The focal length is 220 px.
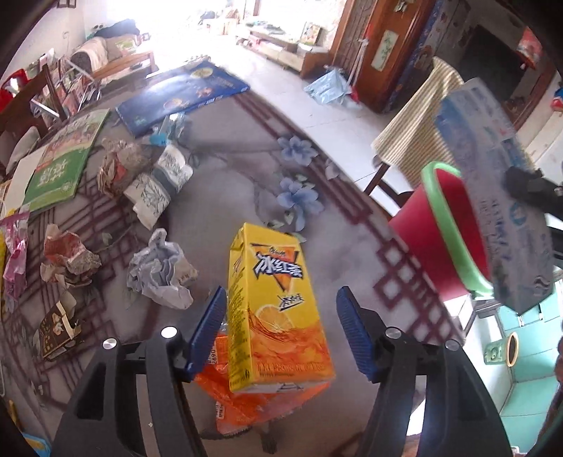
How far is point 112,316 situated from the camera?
16.7cm

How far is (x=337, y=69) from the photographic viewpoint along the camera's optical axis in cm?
166.4

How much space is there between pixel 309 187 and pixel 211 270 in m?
0.159

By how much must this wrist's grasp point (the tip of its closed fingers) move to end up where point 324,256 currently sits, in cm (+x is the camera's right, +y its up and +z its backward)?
(4.7, 1.3, -10.6)

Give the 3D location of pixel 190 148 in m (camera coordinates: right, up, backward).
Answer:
(-0.133, 0.130, -0.277)

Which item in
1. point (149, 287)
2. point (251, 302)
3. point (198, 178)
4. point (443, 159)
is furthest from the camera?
point (443, 159)

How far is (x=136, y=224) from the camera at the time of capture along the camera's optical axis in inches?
8.50

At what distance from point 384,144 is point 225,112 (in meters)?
0.492

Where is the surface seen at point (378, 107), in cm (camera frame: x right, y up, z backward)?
(101.4, 136.8, -181.2)

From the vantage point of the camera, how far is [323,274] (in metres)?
0.227

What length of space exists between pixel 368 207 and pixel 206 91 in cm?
37.4

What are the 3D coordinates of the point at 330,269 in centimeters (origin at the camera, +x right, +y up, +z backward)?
(5.3, -3.5, -23.0)

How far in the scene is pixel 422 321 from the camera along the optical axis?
213mm

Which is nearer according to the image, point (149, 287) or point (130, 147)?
point (149, 287)

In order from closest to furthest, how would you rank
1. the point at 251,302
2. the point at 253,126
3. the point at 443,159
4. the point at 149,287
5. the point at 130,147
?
the point at 251,302
the point at 149,287
the point at 130,147
the point at 253,126
the point at 443,159

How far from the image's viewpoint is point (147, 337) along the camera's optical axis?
0.168 meters

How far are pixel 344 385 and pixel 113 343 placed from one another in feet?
0.679

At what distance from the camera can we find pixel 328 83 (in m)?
1.727

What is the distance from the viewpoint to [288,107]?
1.633 m

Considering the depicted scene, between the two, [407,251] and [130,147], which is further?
[407,251]

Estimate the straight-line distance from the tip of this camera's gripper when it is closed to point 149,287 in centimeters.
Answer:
10.2

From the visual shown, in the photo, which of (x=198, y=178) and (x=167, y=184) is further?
(x=198, y=178)

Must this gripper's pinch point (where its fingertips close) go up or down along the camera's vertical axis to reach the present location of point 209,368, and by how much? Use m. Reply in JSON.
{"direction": "down", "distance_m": 0.055}

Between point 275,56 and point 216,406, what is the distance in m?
3.078

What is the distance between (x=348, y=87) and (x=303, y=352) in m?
2.298

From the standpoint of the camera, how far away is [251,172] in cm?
27.3

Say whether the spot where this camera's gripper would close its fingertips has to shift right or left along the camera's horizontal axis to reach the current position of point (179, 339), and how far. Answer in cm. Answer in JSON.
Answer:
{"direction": "left", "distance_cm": 3.9}
